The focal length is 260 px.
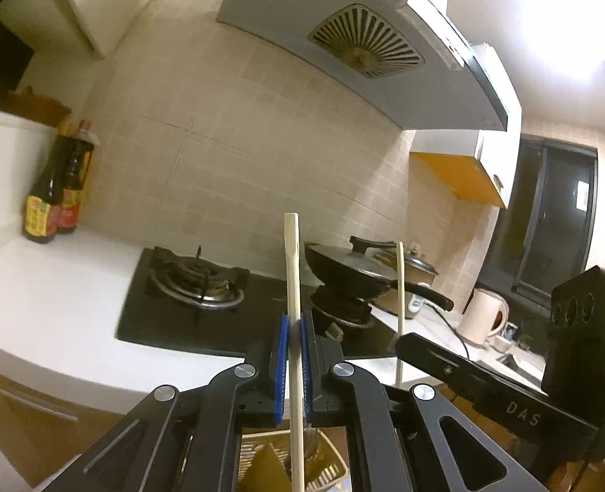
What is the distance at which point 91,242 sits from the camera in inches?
18.97

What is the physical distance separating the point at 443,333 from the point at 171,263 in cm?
99.3

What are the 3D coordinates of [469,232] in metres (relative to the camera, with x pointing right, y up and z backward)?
(0.925, 0.085, -1.223)

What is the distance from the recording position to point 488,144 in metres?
0.782

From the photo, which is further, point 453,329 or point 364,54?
point 453,329

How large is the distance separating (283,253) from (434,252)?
0.915 m

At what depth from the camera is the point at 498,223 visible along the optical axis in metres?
1.358

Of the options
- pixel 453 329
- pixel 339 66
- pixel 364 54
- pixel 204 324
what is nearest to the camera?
pixel 204 324

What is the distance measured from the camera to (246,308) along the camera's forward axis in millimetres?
524

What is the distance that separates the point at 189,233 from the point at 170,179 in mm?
174

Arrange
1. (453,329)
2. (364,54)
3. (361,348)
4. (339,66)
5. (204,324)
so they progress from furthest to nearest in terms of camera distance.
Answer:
(453,329), (339,66), (364,54), (361,348), (204,324)

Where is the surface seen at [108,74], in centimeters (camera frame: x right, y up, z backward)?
(-56.2, 51.7, -46.9)

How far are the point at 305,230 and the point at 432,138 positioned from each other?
0.697 m

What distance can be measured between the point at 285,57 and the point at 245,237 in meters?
0.631

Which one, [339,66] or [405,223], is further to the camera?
[405,223]

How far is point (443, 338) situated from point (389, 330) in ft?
1.029

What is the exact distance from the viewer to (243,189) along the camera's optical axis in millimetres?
780

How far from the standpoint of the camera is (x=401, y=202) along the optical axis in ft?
3.618

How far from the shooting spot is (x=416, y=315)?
105.0 cm

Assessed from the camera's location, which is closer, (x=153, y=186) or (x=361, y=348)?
(x=361, y=348)

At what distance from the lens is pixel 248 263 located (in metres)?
0.854

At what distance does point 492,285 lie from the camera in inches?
50.73

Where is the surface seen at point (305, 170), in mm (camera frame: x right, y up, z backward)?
(10, 256, -856)
